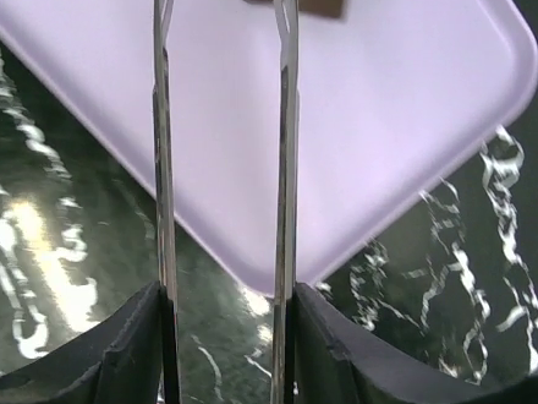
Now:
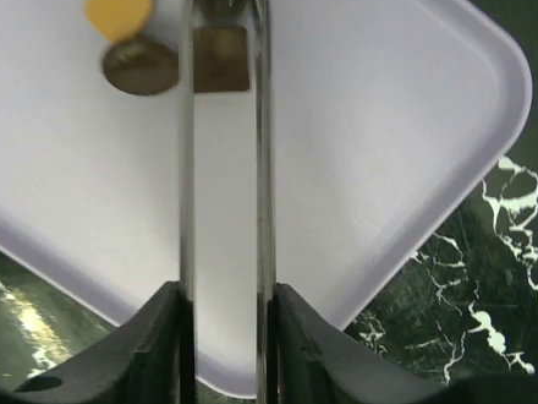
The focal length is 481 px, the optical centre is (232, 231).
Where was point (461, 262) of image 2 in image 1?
[455, 205]
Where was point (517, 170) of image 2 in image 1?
[508, 139]
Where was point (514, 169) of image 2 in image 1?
[506, 137]
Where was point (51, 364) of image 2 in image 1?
[81, 245]
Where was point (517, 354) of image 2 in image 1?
[480, 293]
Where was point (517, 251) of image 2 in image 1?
[496, 206]
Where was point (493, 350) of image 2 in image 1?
[463, 287]
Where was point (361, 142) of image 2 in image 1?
[405, 89]
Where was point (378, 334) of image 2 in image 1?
[381, 260]
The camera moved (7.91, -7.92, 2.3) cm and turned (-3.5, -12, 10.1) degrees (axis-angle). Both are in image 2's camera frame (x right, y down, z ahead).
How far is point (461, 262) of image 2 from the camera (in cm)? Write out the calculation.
In image 1: (455, 205)
Lens distortion: small
With the camera's turn undone = (455, 205) rotated by (3.5, 12, -10.1) degrees = (582, 116)
Disparity in y = 116 - 262 = -146 px
Pixels from centre = 116 - 231 = -115 px
Depth = (focal length * move down - pixels from centre * move ahead) / disparity = (481 * (-7.92) - (-115) * 2.3) / (-146) = (-3809.52 - (-264.5)) / (-146) = -3545.02 / (-146) = 24.3 cm
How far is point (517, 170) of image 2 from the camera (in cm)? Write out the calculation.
In image 1: (508, 139)
Lens distortion: small
With the camera's turn undone = (508, 139) rotated by (3.5, 12, -10.1) degrees = (641, 25)
Disparity in y = 25 - 170 = -145 px
Pixels from centre = 25 - 231 = -206 px
Depth = (focal length * move down - pixels from centre * move ahead) / disparity = (481 * (-7.92) - (-206) * 2.3) / (-145) = (-3809.52 - (-473.8)) / (-145) = -3335.72 / (-145) = 23.0 cm
